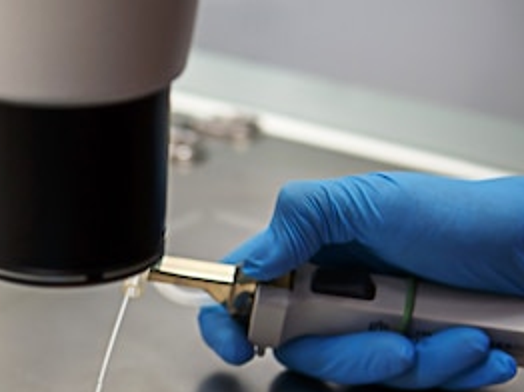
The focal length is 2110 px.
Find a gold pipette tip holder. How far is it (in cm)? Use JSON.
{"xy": [203, 277], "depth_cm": 71.7}
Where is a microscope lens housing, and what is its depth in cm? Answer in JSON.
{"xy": [61, 189], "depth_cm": 55.5}
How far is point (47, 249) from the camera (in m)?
0.562
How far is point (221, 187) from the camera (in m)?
0.885
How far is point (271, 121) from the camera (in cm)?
95.1
